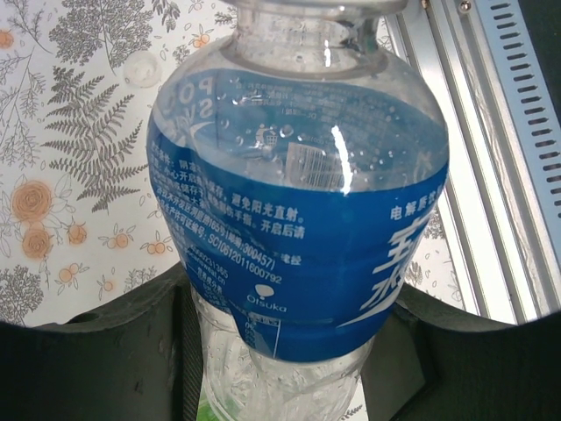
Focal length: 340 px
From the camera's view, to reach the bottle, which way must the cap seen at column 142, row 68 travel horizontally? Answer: right
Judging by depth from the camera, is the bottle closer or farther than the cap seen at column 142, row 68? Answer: closer
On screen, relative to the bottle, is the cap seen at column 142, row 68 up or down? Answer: up
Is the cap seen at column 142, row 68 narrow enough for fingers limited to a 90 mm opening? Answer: Yes.
